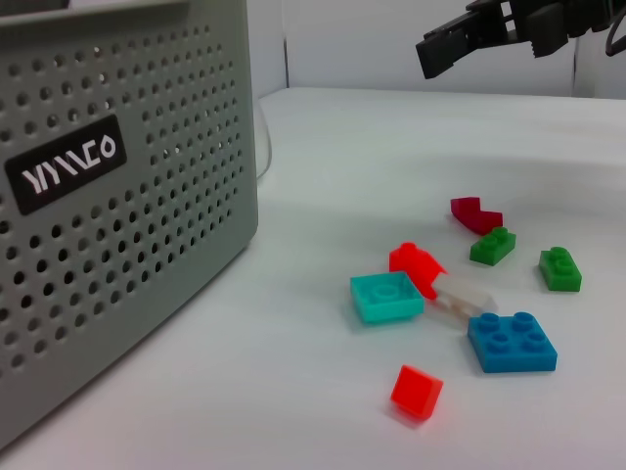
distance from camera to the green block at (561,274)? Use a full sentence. From the lens, the green block at (561,274) is about 328 mm away.
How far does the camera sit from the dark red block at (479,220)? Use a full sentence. The range from the camera to the dark red block at (479,220) is 398 mm.
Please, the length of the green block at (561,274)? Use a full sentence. At its longest, the green block at (561,274) measures roughly 27 mm.
